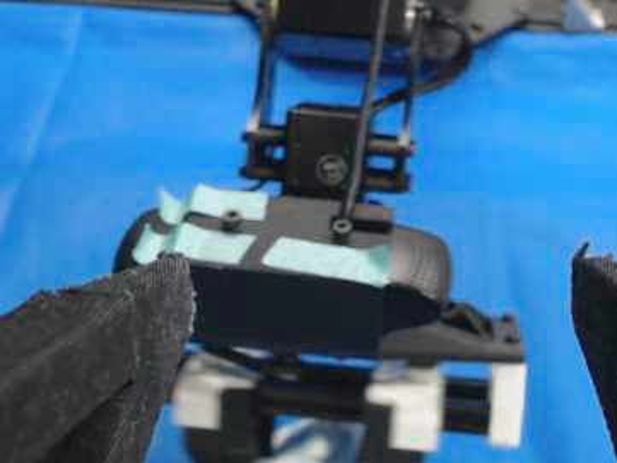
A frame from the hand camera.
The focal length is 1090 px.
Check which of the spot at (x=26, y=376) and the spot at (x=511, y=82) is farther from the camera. the spot at (x=511, y=82)
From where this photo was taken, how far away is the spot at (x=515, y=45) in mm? 738 mm
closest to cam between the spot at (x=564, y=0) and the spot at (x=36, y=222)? the spot at (x=36, y=222)
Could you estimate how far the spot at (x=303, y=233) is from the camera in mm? 311 mm
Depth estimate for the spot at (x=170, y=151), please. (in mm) 646 mm
